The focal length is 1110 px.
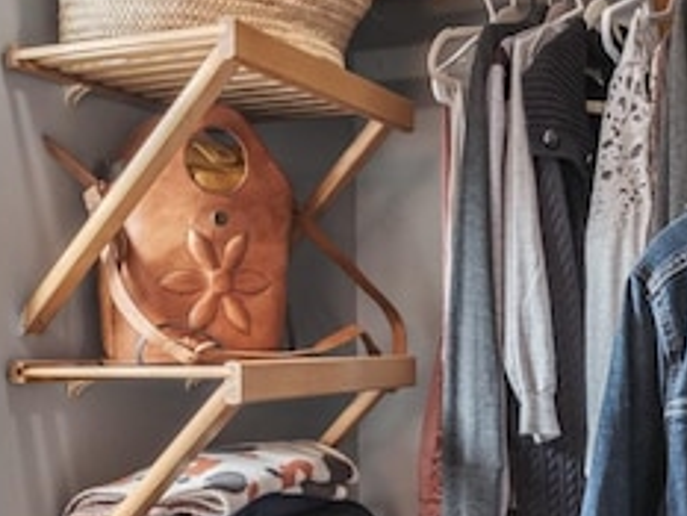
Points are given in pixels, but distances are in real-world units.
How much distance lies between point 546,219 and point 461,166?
0.46ft

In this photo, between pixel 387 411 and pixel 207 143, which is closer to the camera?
pixel 207 143

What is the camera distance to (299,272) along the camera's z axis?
209 centimetres

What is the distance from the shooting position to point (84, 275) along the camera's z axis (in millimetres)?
1405

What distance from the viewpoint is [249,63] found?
1294 mm

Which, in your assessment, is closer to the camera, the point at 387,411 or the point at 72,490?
the point at 72,490

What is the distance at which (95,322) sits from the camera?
1561 mm

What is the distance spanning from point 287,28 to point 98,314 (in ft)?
1.55

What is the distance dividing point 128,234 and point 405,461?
34.6 inches

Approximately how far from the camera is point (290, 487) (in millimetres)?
1489

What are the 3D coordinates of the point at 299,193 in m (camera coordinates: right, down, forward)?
(-0.08, -0.11, 2.04)

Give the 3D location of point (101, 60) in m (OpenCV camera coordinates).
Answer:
(-0.29, -0.24, 1.41)

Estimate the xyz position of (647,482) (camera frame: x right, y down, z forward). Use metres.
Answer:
(0.26, 0.19, 0.93)

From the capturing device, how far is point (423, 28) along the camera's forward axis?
212 centimetres

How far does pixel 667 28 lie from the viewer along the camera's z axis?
152 centimetres

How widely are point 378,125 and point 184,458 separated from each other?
599 mm

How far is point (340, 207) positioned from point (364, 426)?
0.43 meters

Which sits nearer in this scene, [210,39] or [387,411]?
[210,39]

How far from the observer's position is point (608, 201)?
1.44m

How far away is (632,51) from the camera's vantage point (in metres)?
1.47

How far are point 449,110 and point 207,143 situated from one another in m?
0.35
